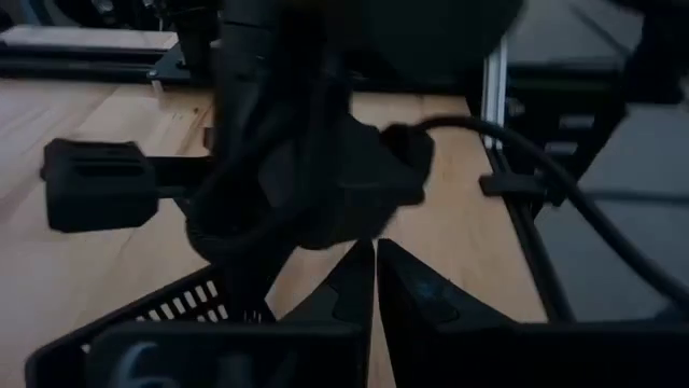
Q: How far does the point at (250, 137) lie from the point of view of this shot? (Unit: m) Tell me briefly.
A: Around 0.147 metres.
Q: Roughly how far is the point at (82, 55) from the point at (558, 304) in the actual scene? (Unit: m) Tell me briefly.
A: Just about 0.677 metres.
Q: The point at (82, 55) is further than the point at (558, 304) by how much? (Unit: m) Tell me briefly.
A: That's about 0.256 metres.
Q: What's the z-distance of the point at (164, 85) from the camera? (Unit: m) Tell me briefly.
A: About 0.470 metres.
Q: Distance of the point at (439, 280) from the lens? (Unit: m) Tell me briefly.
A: Estimated at 0.076 metres.
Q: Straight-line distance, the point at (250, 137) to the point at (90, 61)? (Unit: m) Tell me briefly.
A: 0.515 metres or so.
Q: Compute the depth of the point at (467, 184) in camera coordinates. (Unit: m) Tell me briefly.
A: Looks like 0.355 metres.
